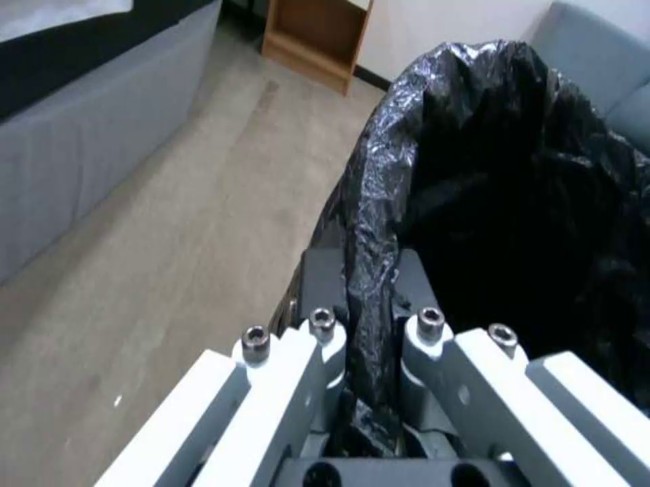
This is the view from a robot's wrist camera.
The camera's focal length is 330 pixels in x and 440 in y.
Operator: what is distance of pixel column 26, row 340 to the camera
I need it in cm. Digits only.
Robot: 42.3
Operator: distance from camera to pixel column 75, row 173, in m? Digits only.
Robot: 0.506
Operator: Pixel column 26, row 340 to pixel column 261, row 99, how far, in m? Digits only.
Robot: 0.873
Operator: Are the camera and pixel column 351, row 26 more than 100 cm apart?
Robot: Yes
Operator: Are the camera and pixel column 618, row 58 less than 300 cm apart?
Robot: Yes
